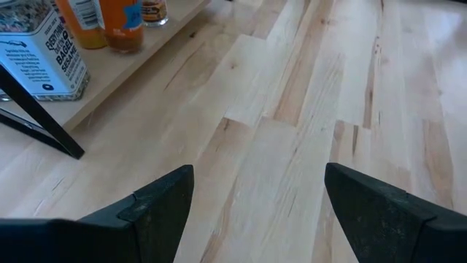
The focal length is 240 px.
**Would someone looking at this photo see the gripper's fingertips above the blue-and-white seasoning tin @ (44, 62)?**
No.

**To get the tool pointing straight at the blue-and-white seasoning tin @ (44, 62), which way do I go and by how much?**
6.6 inches left and 1.8 inches up to line up with the blue-and-white seasoning tin @ (44, 62).

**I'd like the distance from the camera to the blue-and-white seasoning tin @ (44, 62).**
It's about 7.6 inches away.

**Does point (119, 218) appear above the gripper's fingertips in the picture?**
No.

